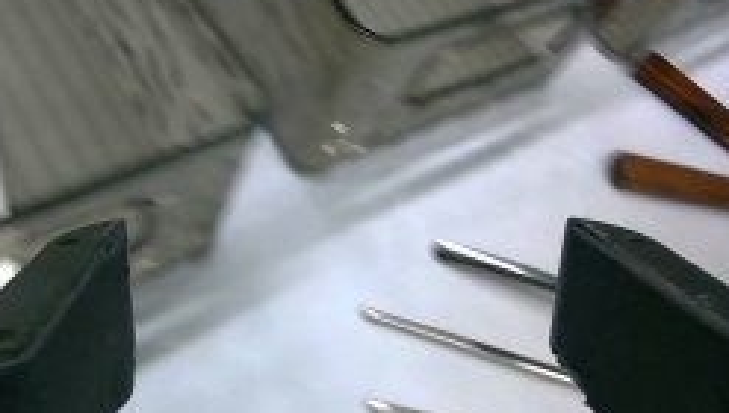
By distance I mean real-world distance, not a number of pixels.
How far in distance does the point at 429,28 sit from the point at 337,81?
0.103 ft

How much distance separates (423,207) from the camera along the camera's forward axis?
0.258 metres

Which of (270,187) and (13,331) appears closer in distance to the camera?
(13,331)

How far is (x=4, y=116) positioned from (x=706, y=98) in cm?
32.2

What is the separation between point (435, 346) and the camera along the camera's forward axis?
0.230 meters

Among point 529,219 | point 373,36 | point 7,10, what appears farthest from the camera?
point 529,219

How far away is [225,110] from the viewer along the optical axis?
0.176m

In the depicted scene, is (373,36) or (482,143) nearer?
(373,36)

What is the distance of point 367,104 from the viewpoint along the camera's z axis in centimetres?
21.5

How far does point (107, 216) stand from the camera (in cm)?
14.6

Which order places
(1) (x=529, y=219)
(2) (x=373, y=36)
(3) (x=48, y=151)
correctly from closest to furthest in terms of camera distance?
1. (2) (x=373, y=36)
2. (3) (x=48, y=151)
3. (1) (x=529, y=219)

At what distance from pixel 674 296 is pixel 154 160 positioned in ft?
0.349

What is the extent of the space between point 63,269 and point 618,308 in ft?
0.243

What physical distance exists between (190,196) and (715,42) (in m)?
0.341

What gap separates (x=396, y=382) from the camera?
21.8 cm

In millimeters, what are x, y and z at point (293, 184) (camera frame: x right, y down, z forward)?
(-28, -8, 243)

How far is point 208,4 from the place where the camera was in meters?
0.250

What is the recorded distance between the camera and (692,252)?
29.7 cm

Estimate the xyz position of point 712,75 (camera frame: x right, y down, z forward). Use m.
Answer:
(0.188, -0.071, 0.370)

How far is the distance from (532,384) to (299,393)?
87 millimetres

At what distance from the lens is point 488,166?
0.282m

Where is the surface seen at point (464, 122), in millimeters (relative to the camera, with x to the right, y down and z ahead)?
(43, -37, 289)

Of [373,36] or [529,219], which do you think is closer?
[373,36]
